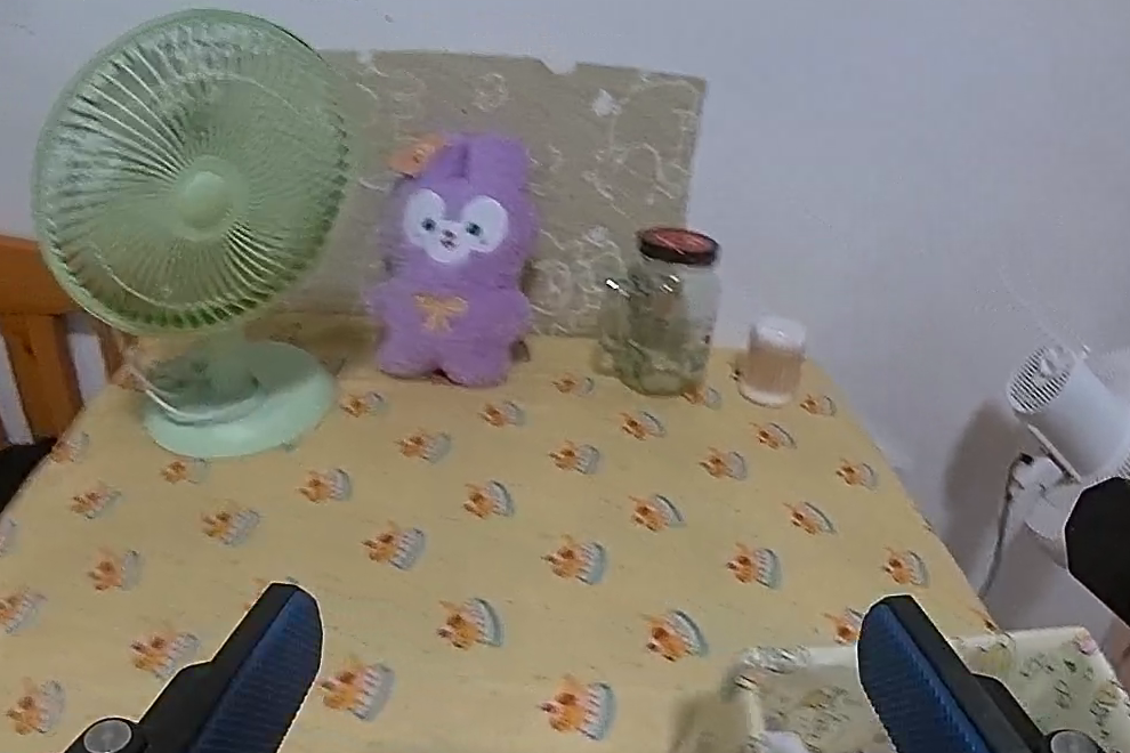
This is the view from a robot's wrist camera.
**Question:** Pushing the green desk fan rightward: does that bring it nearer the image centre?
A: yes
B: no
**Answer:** A: yes

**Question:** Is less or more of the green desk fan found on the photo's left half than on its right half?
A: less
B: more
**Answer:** B: more

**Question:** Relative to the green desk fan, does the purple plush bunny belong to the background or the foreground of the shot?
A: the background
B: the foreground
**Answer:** A: the background

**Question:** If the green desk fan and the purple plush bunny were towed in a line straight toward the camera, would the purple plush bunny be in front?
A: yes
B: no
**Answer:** B: no

